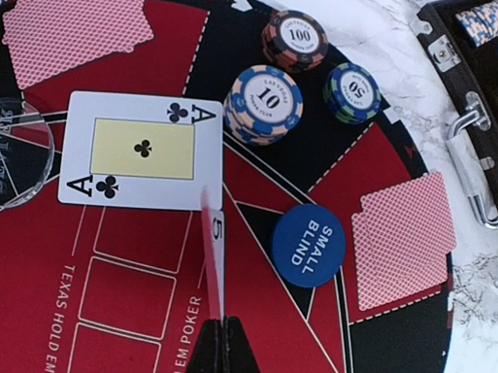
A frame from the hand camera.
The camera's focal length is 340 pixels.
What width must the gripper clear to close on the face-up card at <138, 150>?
88 millimetres
